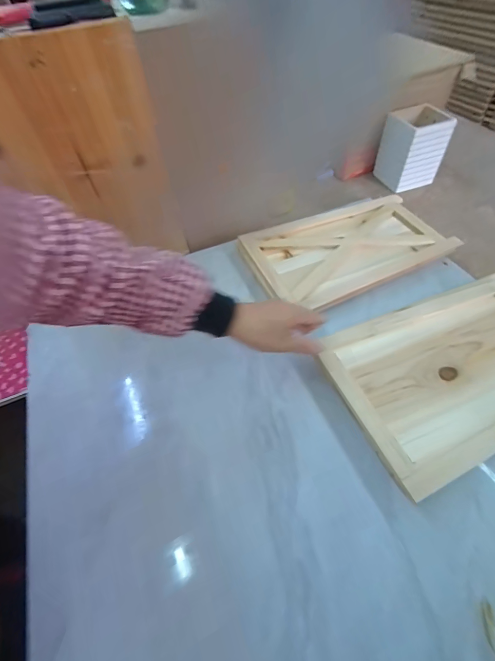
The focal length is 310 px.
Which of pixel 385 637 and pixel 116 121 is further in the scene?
pixel 116 121

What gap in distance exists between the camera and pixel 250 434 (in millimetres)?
446

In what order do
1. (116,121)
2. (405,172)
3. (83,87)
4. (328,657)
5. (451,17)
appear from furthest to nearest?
1. (451,17)
2. (405,172)
3. (116,121)
4. (83,87)
5. (328,657)

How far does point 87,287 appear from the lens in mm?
278

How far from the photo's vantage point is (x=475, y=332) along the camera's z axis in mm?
486

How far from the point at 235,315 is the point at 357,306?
28.5cm

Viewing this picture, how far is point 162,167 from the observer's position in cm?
54.4

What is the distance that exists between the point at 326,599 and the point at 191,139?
674 millimetres

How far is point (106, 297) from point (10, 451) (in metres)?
1.001

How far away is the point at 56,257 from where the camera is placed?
10.10 inches

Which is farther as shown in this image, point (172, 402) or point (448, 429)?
point (172, 402)

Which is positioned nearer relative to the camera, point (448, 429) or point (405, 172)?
point (448, 429)

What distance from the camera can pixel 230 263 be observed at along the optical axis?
652 mm

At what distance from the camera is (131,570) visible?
14.15 inches

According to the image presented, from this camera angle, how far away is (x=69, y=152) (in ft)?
1.531

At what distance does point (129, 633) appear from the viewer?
325 millimetres

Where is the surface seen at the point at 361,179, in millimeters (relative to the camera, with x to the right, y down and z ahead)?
(300, -399, 825)

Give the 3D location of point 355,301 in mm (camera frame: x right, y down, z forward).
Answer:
(194, -52, 562)

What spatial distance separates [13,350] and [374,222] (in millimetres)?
1003

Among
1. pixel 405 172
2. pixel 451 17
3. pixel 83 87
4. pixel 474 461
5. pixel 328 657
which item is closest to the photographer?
pixel 328 657

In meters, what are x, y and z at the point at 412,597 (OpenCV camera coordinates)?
(0.177, 0.286, 0.336)

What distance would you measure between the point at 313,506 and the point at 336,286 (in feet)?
1.147

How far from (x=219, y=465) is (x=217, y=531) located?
77 millimetres
